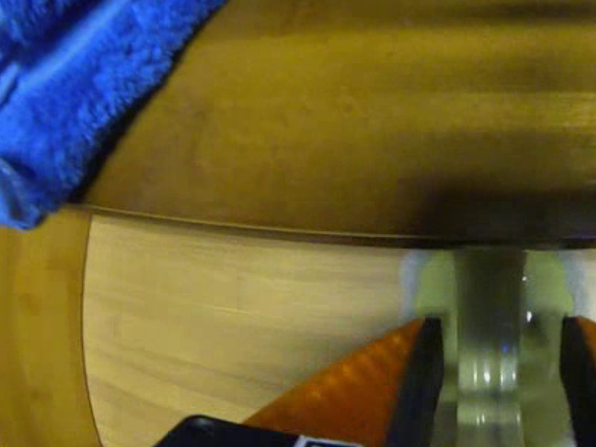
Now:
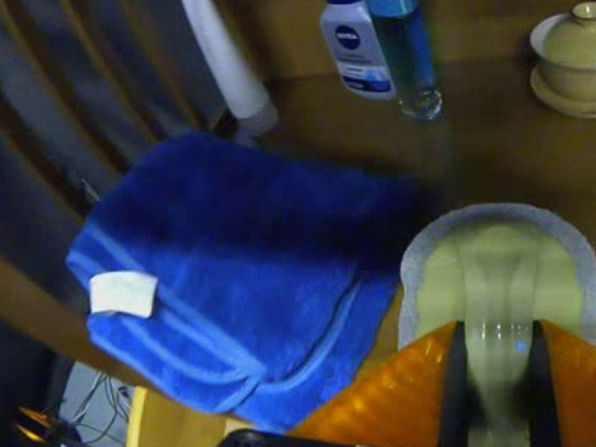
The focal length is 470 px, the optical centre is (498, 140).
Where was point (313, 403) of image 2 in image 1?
[75, 92]
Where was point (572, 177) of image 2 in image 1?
out of view
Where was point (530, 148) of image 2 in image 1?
out of view
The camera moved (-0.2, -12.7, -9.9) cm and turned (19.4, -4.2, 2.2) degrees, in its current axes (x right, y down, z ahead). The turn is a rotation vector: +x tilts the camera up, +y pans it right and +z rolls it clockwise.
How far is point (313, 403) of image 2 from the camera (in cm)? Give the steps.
Match in image 1: (75, 92)
Lens distortion: too large to triangulate
Depth by eye ≈ 17.8 cm
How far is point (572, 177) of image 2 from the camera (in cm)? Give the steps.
Match in image 1: out of view, so can't triangulate
Depth by eye ≈ 30.3 cm
